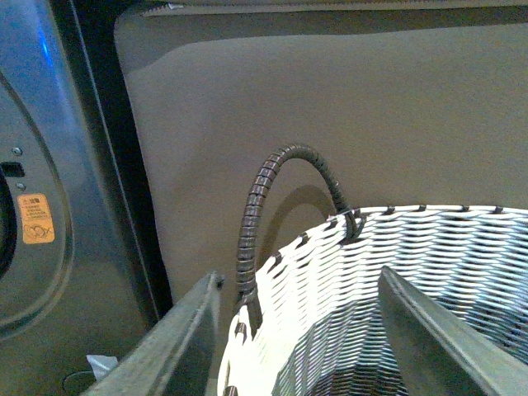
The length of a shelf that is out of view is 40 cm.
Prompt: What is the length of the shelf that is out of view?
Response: The shelf is 40 cm long.

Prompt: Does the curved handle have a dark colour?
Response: Yes, it does.

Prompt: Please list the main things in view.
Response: A striped basket with a handle, a grey panel, an orange label, and blurred gripper fingers.

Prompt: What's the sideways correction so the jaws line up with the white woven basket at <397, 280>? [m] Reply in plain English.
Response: The left/right gap between the gripper fingers and the white woven basket at <397, 280> measures 0.029 meters to the right.

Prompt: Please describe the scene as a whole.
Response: A black and white basket with a dark, curved handle stands in front of a large, plain grey panel. An orange label is attached to a metallic surface on the left, and blurred gripper fingers appear in the foreground.

